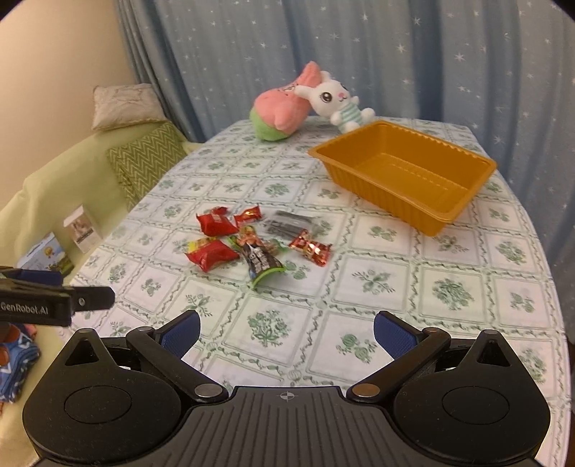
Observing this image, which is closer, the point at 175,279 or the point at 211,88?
the point at 175,279

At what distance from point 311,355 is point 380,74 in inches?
32.29

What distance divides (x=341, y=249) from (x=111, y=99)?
5.077 ft

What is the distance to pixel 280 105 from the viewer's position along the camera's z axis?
22.76 inches

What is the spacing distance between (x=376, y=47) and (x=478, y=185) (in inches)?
24.81

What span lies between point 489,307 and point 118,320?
1.604 ft

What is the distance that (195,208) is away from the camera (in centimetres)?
50.1

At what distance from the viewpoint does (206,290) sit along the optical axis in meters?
0.345

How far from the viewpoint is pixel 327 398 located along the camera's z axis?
0.055m

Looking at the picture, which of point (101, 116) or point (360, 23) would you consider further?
point (101, 116)

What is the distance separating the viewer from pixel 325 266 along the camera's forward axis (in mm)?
338

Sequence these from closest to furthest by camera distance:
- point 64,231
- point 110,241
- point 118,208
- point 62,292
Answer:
point 62,292 → point 110,241 → point 64,231 → point 118,208

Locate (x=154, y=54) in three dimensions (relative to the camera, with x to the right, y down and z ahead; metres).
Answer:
(-0.745, -1.094, 1.085)

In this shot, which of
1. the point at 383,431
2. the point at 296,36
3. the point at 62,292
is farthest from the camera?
the point at 296,36

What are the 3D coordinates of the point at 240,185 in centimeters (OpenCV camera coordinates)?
(-9.4, -12.7, 52.9)

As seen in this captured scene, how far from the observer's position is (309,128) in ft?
2.319

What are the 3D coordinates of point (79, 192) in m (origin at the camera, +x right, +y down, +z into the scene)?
(-1.044, -0.283, 1.037)

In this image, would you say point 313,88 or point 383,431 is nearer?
point 383,431

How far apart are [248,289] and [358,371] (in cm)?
16.8

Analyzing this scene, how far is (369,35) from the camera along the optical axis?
24.43 inches

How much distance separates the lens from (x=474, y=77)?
51.6 centimetres

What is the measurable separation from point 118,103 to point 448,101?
5.061ft

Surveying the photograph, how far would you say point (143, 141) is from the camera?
1181 mm
